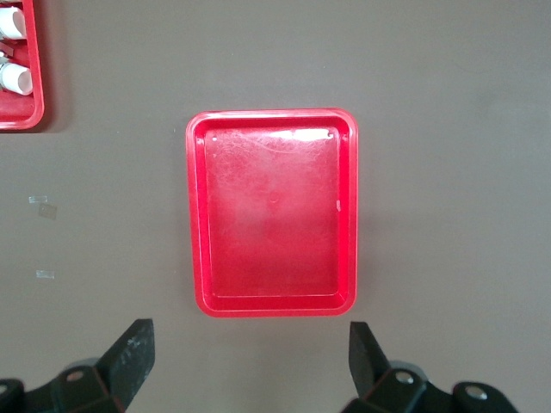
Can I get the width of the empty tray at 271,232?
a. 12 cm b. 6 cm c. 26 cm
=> c. 26 cm
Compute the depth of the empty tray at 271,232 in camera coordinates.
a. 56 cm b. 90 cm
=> a. 56 cm
